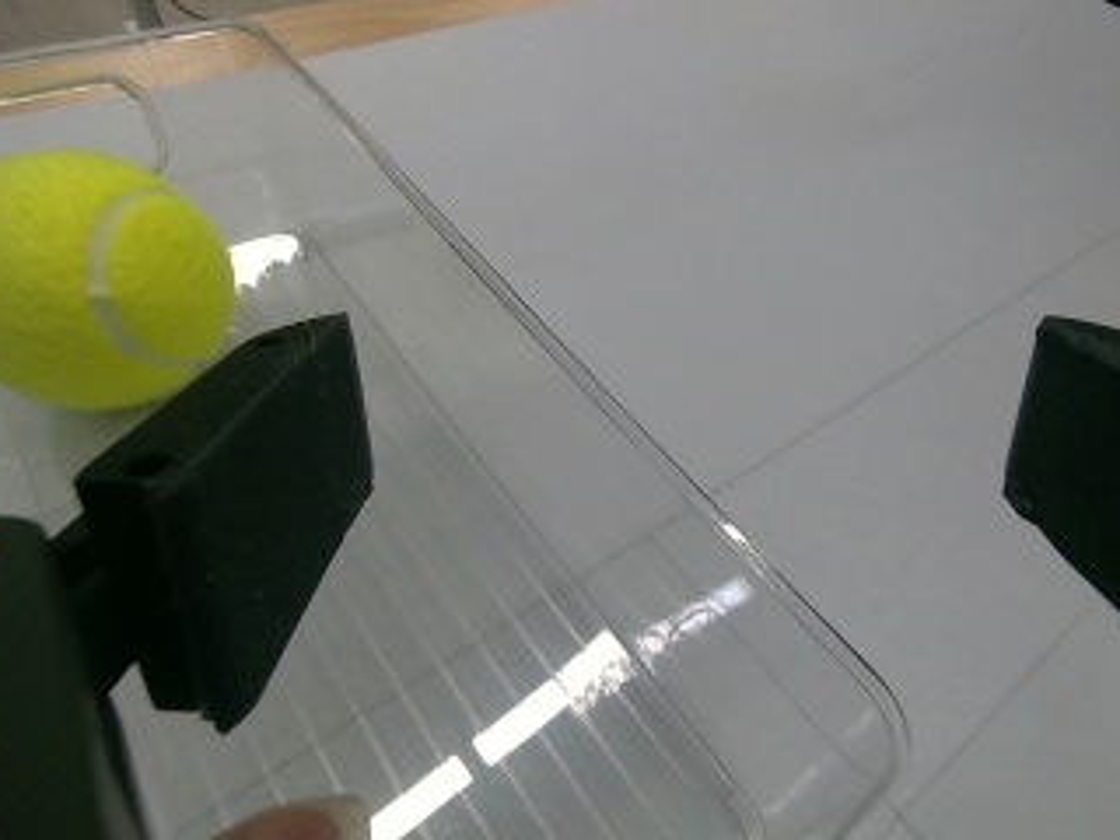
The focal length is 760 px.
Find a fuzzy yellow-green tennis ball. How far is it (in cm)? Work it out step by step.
Location: (75, 253)
Opposite edges: (78, 152), (78, 407)
Span in the image = 407 − 152 = 255 px
True span ≈ 6.2 cm
Depth = focal length × true span / span in the image = 760 × 6.2 / 255 = 18.5 cm
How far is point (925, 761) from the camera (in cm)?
18.3
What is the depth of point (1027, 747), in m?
0.189
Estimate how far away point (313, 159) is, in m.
0.299
